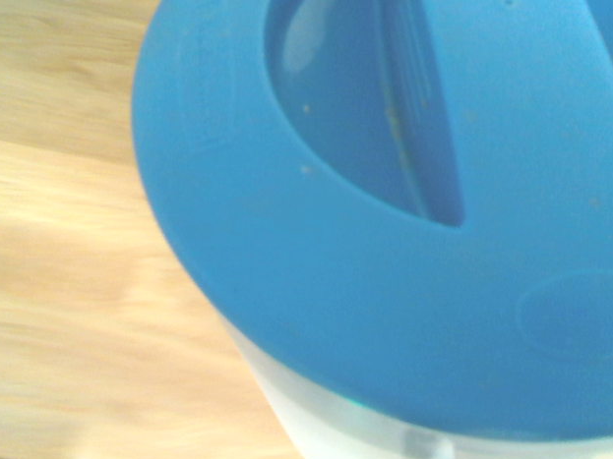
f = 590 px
From this vantage point, how far off is pixel (94,8)?

0.443m.

From this vantage point, how far off is pixel (1,74)?

0.431m.

From this vantage point, how far off is pixel (137,309)?

0.395m.

From this vantage point, how far off is pixel (48,267)?

0.401m.

From this vantage point, how far off is pixel (143,404)?

0.383m.

From this vantage point, how far off is pixel (90,114)?

0.425m.

What is the Euclidean distance between pixel (143,404) and pixel (1,74)?

0.255m.

At what distance from the camera does pixel (5,42) appear?

0.436m.

